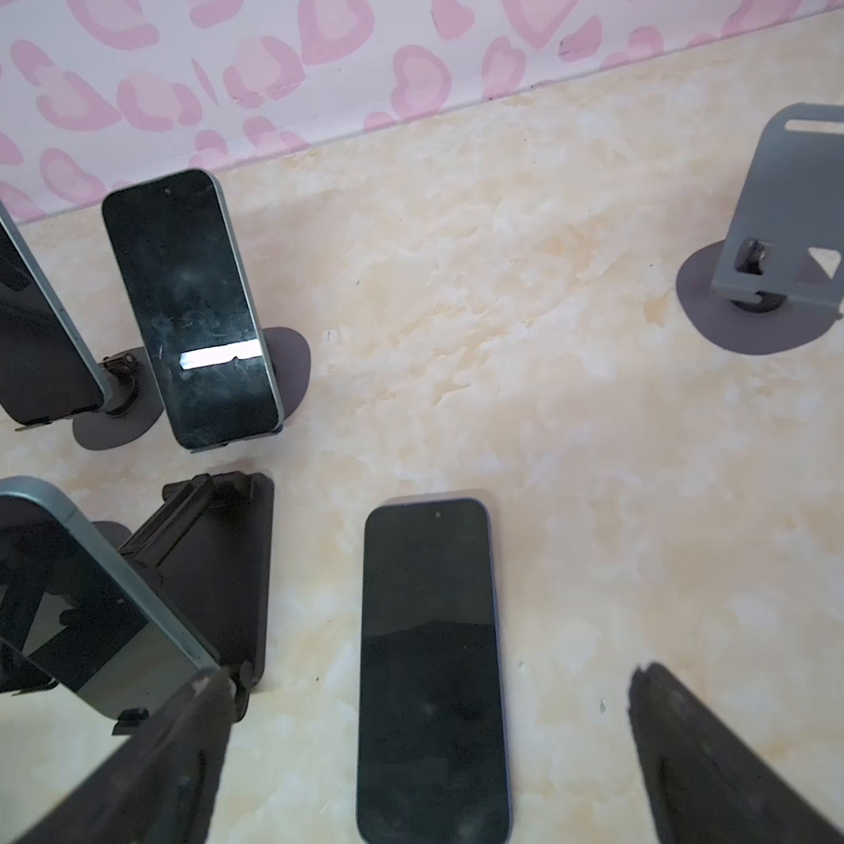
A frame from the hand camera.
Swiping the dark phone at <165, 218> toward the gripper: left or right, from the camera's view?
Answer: right
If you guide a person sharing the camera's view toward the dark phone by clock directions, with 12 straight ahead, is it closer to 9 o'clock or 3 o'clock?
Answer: 9 o'clock
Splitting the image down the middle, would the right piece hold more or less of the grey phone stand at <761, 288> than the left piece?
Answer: more
